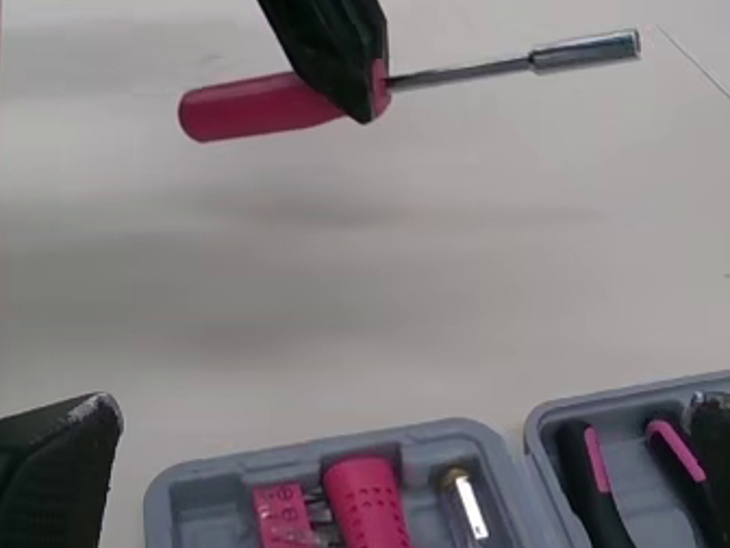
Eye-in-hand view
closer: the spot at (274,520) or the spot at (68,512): The spot at (68,512).
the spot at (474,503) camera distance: 26.6 cm.
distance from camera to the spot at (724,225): 39.8 cm.
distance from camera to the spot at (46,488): 7.6 cm.
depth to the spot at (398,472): 27.8 cm.
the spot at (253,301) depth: 35.1 cm.
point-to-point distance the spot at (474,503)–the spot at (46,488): 20.7 cm.
